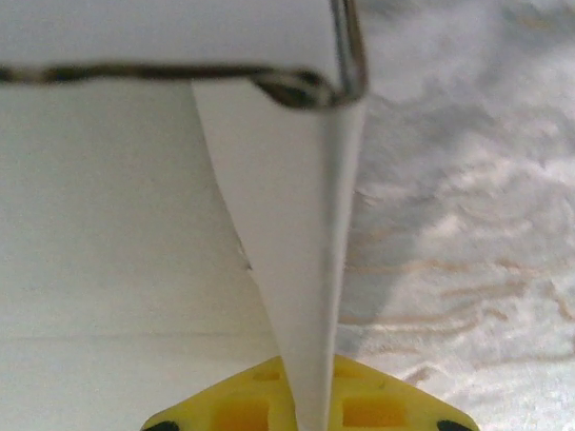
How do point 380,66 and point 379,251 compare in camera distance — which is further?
point 379,251

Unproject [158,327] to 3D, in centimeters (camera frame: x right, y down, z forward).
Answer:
(-3.3, 2.9, 10.6)

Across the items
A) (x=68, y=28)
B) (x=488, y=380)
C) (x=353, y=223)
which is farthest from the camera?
(x=488, y=380)

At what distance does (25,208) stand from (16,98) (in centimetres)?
2.3

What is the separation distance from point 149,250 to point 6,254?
0.100 feet

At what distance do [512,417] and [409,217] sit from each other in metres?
0.092

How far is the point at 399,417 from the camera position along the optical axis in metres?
0.066

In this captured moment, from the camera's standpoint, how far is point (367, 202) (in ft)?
0.285

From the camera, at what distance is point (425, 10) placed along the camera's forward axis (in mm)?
68

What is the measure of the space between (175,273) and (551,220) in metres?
0.088

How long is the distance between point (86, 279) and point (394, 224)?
71 mm

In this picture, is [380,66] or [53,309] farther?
[53,309]

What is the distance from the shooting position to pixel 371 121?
78mm

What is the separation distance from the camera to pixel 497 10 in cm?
6.9

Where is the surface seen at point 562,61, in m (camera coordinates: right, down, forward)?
(0.051, -0.028, 0.074)

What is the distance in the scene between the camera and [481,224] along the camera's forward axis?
91 millimetres

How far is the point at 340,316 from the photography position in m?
0.104

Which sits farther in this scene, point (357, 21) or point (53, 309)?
point (53, 309)

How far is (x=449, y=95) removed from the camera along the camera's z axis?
0.076 metres

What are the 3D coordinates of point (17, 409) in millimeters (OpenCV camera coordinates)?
(-80, 58, 123)

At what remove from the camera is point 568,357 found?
117 mm

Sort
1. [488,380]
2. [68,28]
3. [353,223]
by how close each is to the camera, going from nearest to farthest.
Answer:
[68,28]
[353,223]
[488,380]

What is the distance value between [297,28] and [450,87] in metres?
0.031
